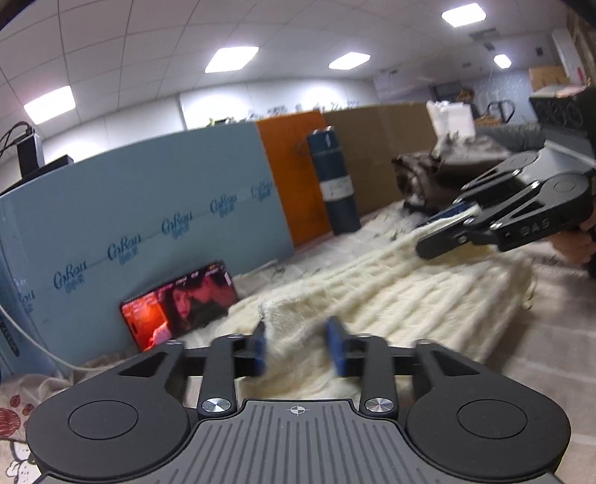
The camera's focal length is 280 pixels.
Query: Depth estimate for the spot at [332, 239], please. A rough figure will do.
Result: around 0.5 meters
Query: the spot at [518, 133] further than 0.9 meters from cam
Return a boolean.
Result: true
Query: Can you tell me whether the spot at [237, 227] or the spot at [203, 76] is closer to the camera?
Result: the spot at [237, 227]
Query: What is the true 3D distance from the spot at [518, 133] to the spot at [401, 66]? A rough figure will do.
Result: around 4.5 meters
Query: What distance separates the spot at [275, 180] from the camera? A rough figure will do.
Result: around 0.6 meters
